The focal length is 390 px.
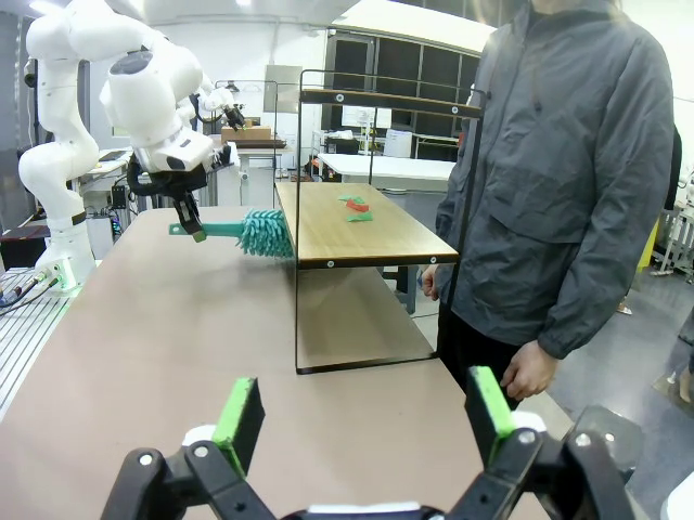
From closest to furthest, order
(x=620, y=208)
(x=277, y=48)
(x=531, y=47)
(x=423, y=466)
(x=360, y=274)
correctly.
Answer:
1. (x=423, y=466)
2. (x=620, y=208)
3. (x=531, y=47)
4. (x=360, y=274)
5. (x=277, y=48)

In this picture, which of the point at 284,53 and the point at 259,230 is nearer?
the point at 259,230

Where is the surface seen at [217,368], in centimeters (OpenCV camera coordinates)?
(-17.3, 13.1, 48.7)

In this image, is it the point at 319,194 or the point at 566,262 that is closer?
the point at 566,262

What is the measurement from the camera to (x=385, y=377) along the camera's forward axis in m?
0.502

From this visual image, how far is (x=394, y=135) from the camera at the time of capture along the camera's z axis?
17.997ft

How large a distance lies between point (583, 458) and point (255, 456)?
35.9 cm

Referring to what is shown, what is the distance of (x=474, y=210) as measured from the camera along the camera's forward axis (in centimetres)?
65.6

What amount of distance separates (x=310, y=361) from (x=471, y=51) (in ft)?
25.191

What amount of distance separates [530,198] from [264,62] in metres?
6.449

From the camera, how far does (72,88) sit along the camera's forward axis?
2.359 feet

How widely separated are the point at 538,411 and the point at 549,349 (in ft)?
4.283

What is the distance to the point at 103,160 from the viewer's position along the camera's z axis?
2.377 meters

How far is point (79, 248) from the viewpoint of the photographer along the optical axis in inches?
34.18

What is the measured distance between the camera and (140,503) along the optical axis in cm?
7.3

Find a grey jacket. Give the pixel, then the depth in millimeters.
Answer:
(575, 184), 478 millimeters

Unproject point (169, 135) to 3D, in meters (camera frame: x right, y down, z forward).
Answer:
(-0.263, -0.198, 0.513)

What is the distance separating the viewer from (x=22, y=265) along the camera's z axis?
1.840 m
